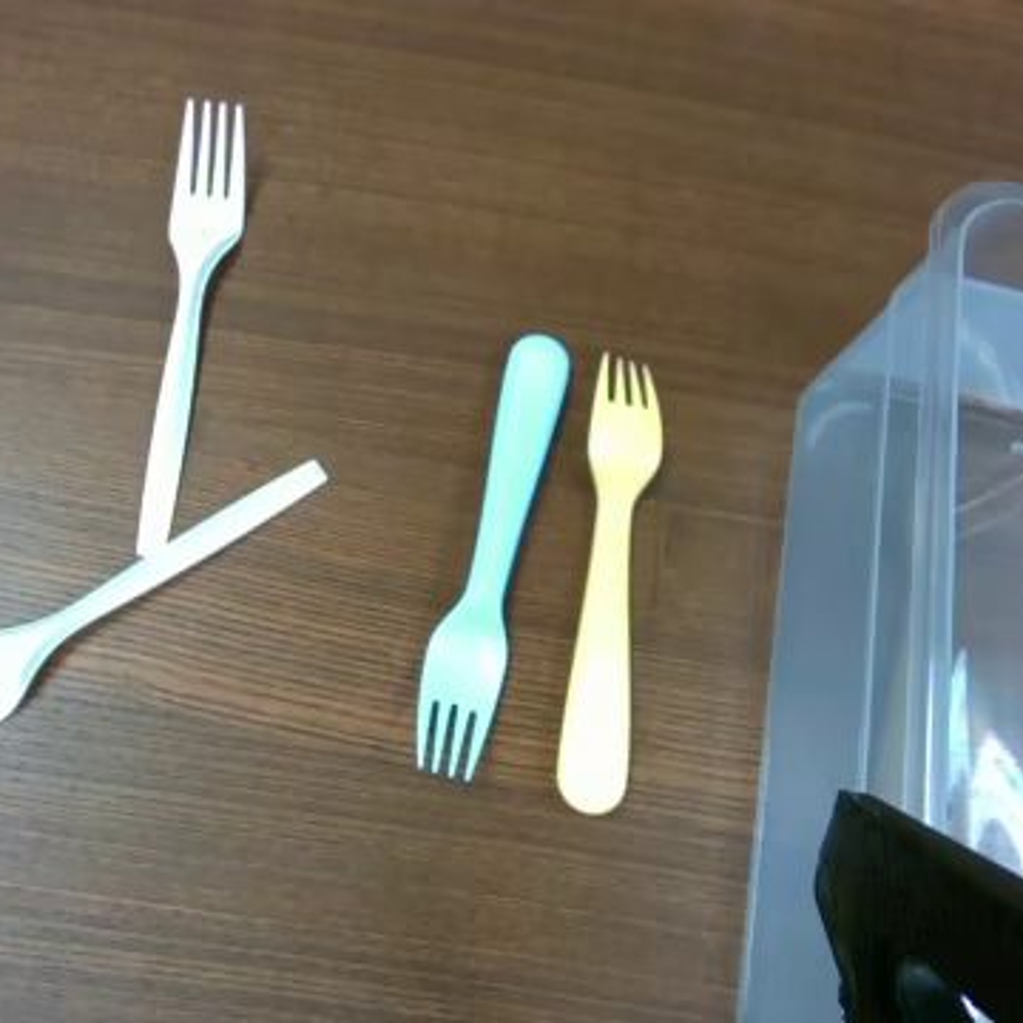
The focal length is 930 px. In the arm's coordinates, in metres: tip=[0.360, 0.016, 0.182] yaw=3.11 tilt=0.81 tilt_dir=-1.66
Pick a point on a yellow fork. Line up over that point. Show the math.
Yellow fork: at (626, 410)
Going straight down, the gripper lands at: (336, 846)
Offset right in the picture: about 0.097 m
Offset up in the picture: about 0.143 m
Picture right, in the arm's axes = (cos(yaw), sin(yaw)) = (cos(3.11), sin(3.11)) = (-1.000, 0.032)
Picture up, in the arm's axes = (-sin(yaw), cos(yaw)) = (-0.032, -1.000)
Move = offset right * picture right + offset up * picture up = 0.097 * (-1.000, 0.032) + 0.143 * (-0.032, -1.000) = (-0.102, -0.140) m
Target = tip + move = (0.360, 0.016) + (-0.102, -0.140) = (0.258, -0.124) m
Length of the move = sqrt((-0.102)^2 + (-0.140)^2) = 0.173 m
Lined up before moving (within 0.02 m)? 0.173 >= 0.02, so no
